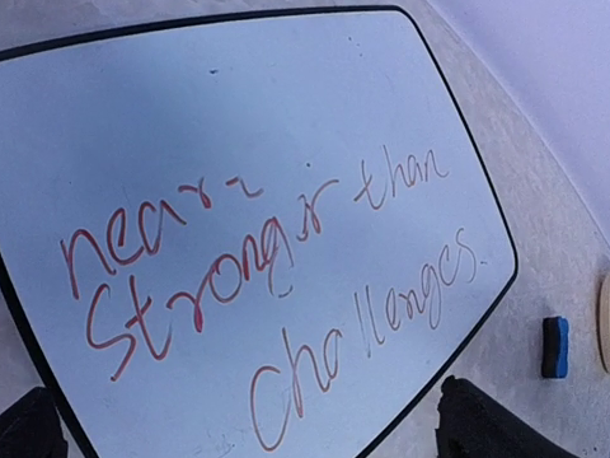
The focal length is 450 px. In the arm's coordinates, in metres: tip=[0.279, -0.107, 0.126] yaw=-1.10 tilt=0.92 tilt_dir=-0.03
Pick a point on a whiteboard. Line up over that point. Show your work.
Whiteboard: pixel (240, 219)
Spot straight below the gripper: (113, 373)
Offset right in the image ≈ 0.069 m
Offset up in the image ≈ 0.081 m
Image right, in the arm's axes = (cos(yaw), sin(yaw)) = (cos(-1.10), sin(-1.10)) = (0.454, -0.891)
Image up, in the arm's axes = (-sin(yaw), cos(yaw)) = (0.891, 0.454)
Move = offset right · image right + offset up · image up = 0.069 · (0.454, -0.891) + 0.081 · (0.891, 0.454) = (0.103, -0.025) m
New position = tip + move = (0.279, -0.107) + (0.103, -0.025) = (0.382, -0.132) m
Distance to move = √(0.103² + (-0.025)²) = 0.106 m
Lined up already (within 0.02 m)? 0.106 ≥ 0.02, so no
